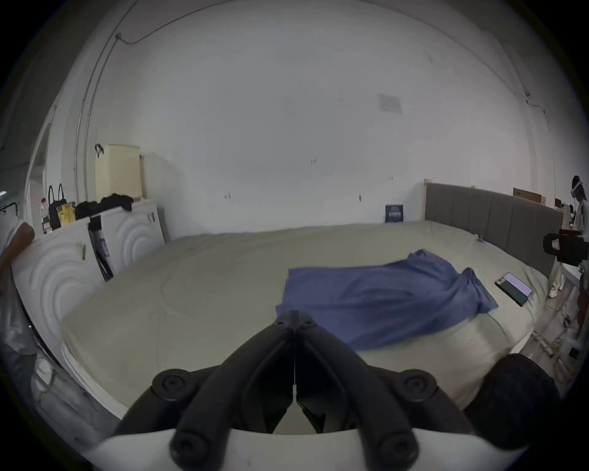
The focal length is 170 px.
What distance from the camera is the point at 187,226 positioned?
49.74 inches

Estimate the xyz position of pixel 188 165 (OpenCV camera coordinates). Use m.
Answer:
(-0.826, -0.552, 1.118)

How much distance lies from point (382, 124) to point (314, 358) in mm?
1503

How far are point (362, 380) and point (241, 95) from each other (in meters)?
1.490

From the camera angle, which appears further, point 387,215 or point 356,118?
point 387,215

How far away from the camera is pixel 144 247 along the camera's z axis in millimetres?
915

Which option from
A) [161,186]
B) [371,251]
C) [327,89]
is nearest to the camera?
[371,251]

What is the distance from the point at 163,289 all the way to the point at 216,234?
818 mm

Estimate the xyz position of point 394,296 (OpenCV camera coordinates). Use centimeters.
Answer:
(27.4, 16.6, 41.2)

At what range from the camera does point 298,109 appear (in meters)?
1.027

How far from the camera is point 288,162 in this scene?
1146 millimetres

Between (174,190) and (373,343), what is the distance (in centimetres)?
156.0

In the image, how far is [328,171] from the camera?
3.830ft

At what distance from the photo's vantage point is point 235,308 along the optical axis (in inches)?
16.96

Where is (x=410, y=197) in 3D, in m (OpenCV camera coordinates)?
(0.961, -0.322, 1.226)

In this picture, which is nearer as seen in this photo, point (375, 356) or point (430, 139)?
point (375, 356)

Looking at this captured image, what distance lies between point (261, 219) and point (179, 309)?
91.6 cm

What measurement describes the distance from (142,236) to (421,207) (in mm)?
2160

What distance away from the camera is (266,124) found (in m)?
1.057

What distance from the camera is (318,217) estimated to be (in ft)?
4.141

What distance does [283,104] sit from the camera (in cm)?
101.1

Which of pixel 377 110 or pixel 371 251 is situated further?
pixel 377 110

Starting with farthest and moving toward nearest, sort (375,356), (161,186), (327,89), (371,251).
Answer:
(161,186) → (327,89) → (371,251) → (375,356)
